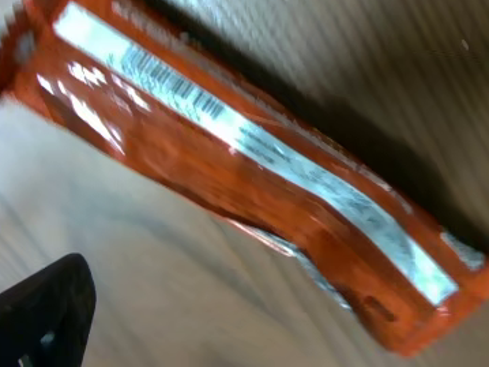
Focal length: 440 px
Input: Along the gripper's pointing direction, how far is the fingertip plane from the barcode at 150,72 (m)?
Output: 0.048 m
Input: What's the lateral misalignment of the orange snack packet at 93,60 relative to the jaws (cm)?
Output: 6.0 cm to the left
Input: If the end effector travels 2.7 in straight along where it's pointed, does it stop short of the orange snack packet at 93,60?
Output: no
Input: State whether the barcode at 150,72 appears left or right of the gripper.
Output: left
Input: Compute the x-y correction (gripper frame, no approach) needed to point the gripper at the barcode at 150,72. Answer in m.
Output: 0.044 m to the left, then 0.031 m up
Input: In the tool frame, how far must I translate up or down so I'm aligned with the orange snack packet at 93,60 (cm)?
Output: 3.4 cm up
